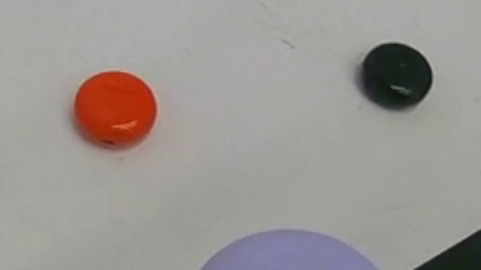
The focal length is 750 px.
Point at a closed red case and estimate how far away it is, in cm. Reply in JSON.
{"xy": [116, 107], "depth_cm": 44.3}
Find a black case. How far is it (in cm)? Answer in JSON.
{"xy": [396, 75], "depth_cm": 49.9}
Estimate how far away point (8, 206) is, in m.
0.418
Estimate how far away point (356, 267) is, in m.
0.165
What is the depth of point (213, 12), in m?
0.518
